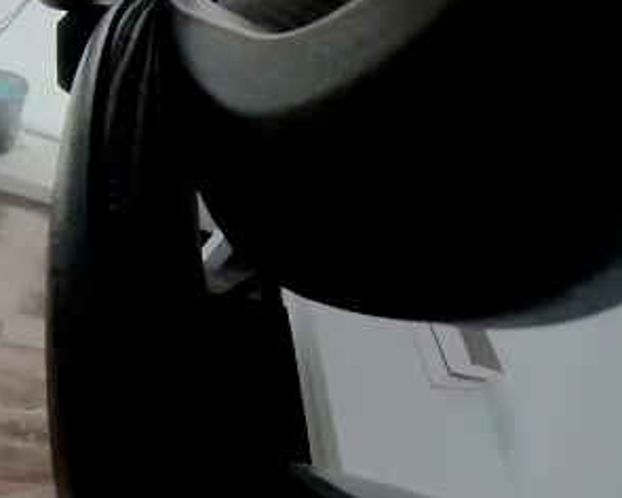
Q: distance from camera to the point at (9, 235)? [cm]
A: 82.5
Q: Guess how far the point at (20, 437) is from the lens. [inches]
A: 20.0
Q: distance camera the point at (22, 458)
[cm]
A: 47.9
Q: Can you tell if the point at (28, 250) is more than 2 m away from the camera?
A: no
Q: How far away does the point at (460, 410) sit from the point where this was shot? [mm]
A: 495
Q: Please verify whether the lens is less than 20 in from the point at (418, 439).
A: yes
